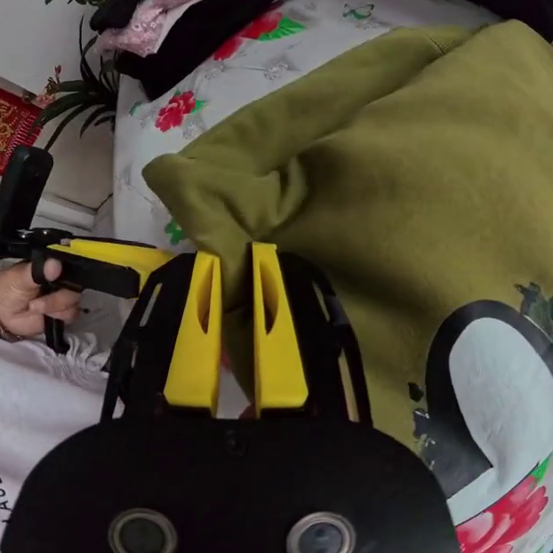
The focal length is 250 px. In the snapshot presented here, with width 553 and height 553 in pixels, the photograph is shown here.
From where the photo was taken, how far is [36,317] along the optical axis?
16.2cm

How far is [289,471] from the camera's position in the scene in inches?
1.75

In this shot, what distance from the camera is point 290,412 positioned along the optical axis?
0.211ft

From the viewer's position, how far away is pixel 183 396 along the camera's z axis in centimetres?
6.0

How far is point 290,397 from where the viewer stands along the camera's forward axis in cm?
6.4

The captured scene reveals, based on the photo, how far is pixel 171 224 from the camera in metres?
0.250

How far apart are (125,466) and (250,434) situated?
2.8cm

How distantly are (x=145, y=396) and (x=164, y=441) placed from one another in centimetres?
1.7

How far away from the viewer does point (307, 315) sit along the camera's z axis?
0.289ft

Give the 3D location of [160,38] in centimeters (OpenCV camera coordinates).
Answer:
(-14.8, -34.1, 22.3)

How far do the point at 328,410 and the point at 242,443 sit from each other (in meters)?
0.025

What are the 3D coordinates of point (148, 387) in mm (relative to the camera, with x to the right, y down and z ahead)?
(-34, 32, 60)

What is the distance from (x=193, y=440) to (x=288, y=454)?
21 millimetres

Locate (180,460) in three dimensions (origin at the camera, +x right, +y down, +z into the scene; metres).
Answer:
(-0.018, 0.040, 0.042)

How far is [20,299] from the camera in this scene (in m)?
0.138

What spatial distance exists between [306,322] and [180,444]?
2.17 inches

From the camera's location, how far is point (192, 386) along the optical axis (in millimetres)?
63
